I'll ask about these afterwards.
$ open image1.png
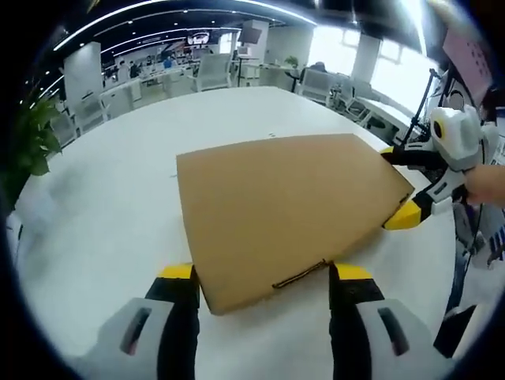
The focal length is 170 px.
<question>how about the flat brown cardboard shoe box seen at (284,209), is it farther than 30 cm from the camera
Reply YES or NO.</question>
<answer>NO.</answer>
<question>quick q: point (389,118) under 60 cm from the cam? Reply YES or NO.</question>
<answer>NO.</answer>
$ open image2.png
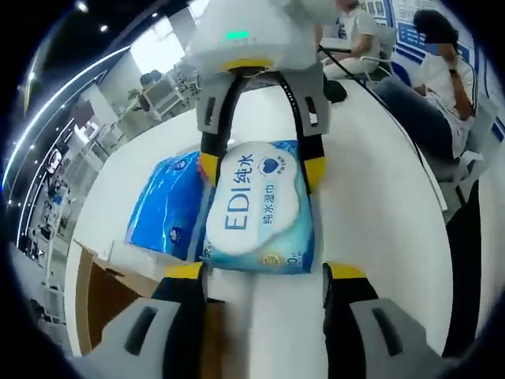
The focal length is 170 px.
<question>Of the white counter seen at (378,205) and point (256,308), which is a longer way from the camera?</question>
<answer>The white counter seen at (378,205), it's more distant.</answer>
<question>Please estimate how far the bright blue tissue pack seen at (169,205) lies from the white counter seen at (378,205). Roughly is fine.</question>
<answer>23 cm or so.</answer>
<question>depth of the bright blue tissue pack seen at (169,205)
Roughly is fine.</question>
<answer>Approximately 15 cm.</answer>
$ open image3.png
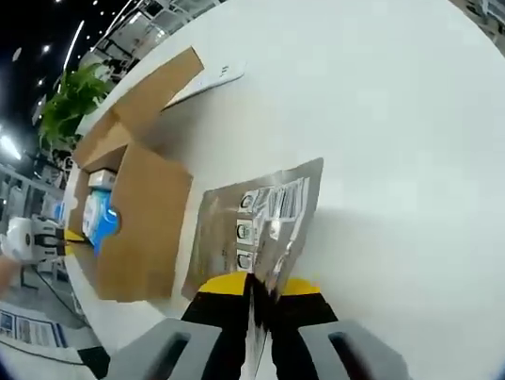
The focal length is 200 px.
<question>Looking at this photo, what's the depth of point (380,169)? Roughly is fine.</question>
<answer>Its depth is about 17 cm.</answer>
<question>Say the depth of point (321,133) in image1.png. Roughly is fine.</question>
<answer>That's 46 cm.</answer>
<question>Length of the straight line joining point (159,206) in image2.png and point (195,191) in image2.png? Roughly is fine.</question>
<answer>It's about 5 cm.</answer>
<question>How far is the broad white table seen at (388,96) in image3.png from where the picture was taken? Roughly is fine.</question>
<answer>Depth: 17 cm.</answer>
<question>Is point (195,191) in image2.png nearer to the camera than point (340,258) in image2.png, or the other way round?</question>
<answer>I'd say point (340,258) in image2.png.</answer>
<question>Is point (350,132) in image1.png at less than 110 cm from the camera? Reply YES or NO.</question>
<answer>YES.</answer>
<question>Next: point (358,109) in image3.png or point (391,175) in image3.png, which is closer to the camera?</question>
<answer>Point (391,175) in image3.png is closer.</answer>
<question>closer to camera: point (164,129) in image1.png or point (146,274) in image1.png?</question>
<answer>That's point (146,274) in image1.png.</answer>
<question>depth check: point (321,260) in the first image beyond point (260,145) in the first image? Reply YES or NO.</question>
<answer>NO.</answer>
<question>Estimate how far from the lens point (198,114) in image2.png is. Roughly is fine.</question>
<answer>About 13 cm.</answer>
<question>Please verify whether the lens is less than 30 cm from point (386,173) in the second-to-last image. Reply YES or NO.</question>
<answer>YES.</answer>
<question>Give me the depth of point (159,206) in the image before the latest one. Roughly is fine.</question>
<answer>I'd estimate 15 cm.</answer>
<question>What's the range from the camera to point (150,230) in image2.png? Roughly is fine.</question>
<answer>About 14 cm from the camera.</answer>
